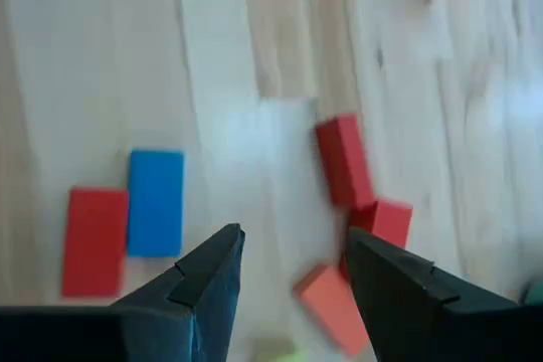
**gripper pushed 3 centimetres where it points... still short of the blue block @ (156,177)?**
Yes.

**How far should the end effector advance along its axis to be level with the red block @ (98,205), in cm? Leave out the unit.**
7

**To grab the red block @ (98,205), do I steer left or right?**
left

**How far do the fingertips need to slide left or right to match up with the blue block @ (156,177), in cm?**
7 to the left

